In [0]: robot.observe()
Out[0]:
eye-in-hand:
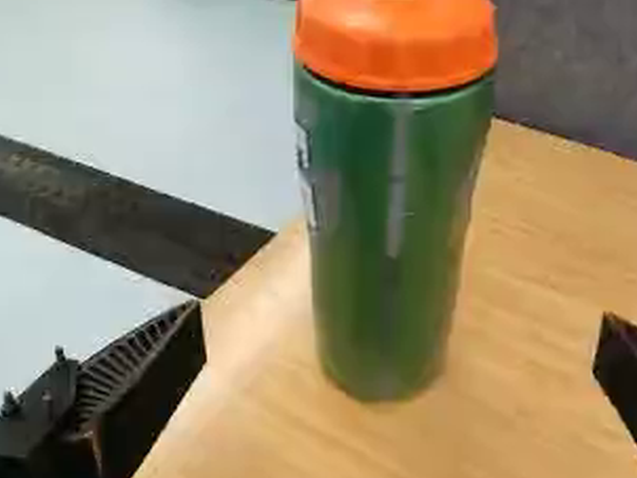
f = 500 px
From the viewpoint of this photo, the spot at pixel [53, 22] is 2618mm away.
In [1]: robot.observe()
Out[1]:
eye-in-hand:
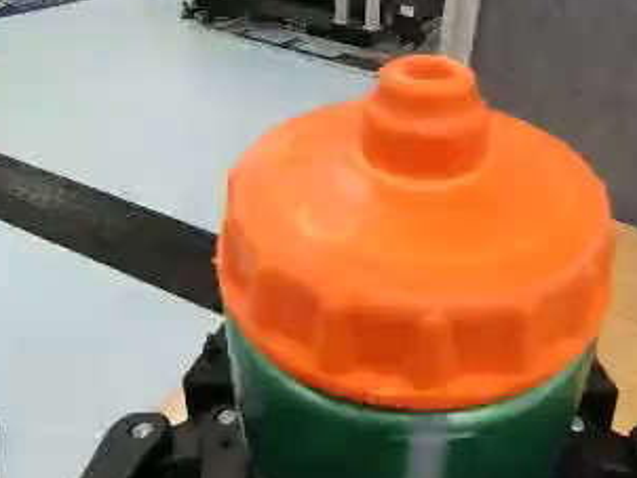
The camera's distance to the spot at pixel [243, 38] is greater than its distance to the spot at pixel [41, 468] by 2092mm.
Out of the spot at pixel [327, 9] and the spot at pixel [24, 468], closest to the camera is the spot at pixel [24, 468].
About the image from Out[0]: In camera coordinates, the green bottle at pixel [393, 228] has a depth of 189mm.
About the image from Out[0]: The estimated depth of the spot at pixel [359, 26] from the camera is 144mm.
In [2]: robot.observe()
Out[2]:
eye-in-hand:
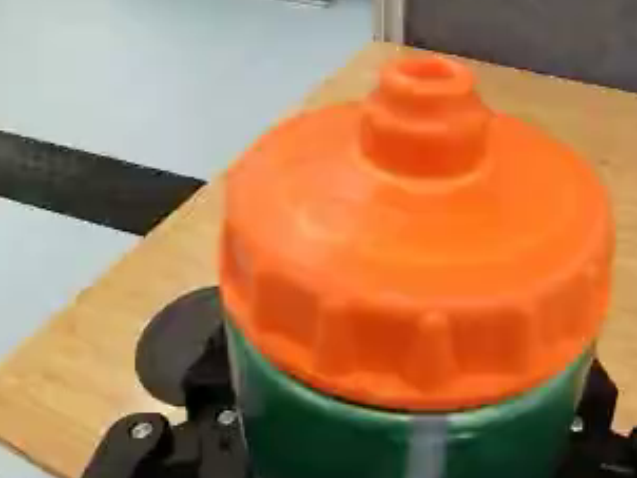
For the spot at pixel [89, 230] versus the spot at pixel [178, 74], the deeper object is the spot at pixel [178, 74].
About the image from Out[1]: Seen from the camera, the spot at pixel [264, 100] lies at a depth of 2566mm.
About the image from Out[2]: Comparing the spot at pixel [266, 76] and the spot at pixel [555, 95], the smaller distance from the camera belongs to the spot at pixel [555, 95].
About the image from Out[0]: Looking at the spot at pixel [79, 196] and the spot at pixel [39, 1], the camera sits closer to the spot at pixel [79, 196].
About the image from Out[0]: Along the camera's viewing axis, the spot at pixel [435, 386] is 287mm out.
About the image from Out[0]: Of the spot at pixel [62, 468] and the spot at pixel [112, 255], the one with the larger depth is the spot at pixel [112, 255].
